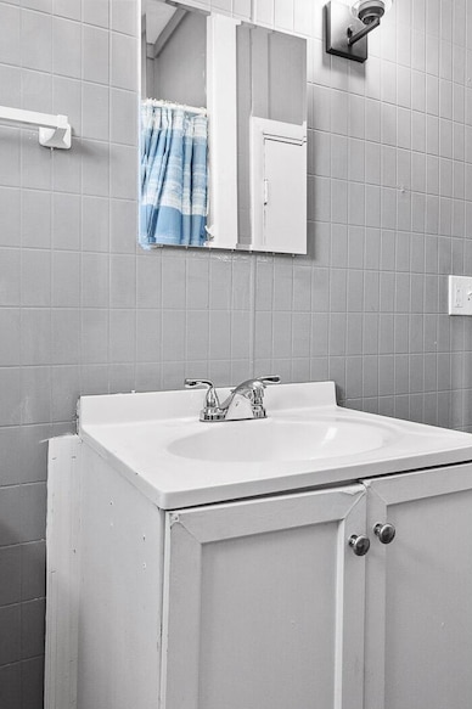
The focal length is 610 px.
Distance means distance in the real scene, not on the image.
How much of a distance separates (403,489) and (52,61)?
976 millimetres

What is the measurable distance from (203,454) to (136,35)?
32.9 inches

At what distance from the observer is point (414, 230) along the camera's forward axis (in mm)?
1620

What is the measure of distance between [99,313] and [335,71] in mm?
840

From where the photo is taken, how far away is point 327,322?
1476 millimetres

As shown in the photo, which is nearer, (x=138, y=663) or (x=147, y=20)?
(x=138, y=663)

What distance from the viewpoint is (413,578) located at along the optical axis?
3.22 feet

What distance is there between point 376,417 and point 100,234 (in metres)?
0.68

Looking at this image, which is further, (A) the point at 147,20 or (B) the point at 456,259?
(B) the point at 456,259

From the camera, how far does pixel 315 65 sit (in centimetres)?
142

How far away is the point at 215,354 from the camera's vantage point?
1.32 m

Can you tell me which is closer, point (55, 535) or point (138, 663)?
point (138, 663)

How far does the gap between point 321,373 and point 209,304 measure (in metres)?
0.35

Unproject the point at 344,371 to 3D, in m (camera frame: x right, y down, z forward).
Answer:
(0.27, 0.04, 1.51)

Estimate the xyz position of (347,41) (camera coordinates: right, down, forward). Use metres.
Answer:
(0.27, -0.75, 1.42)

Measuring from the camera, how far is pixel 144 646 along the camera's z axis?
31.7 inches

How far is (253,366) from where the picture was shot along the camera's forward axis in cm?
137

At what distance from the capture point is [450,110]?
5.52ft

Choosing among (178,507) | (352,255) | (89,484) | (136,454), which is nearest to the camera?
(178,507)

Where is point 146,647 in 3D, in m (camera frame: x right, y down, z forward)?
(-0.11, 0.37, 0.80)

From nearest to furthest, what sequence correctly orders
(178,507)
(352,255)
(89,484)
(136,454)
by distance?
(178,507) < (136,454) < (89,484) < (352,255)

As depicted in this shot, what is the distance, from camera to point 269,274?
4.52ft

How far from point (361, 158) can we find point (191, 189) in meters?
0.50
